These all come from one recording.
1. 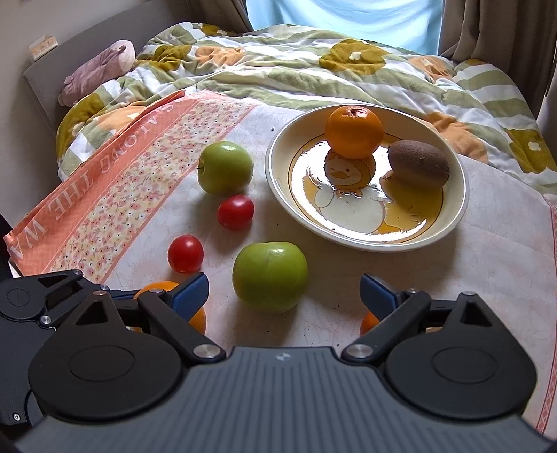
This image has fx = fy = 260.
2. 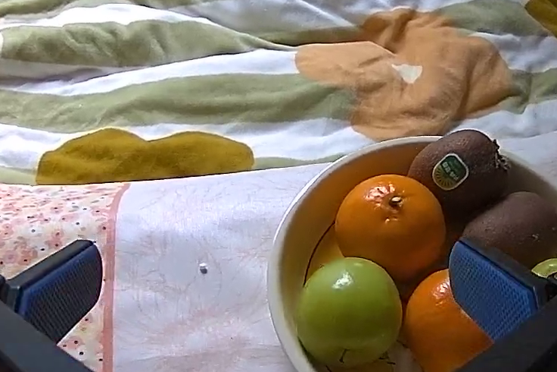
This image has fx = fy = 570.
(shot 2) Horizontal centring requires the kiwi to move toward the left.
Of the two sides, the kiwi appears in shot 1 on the right.
